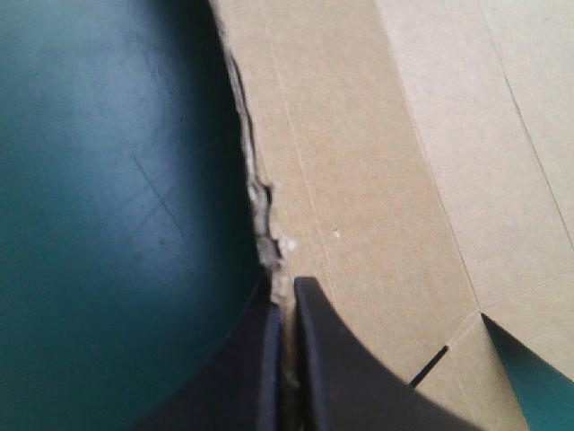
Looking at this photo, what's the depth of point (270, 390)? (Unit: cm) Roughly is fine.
7 cm
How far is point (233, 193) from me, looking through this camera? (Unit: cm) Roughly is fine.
31 cm
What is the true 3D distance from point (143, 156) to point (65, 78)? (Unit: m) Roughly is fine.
0.07 m
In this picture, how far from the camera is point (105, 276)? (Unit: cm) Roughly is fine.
29 cm
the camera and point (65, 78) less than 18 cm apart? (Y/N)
N
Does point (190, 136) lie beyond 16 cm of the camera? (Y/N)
Y
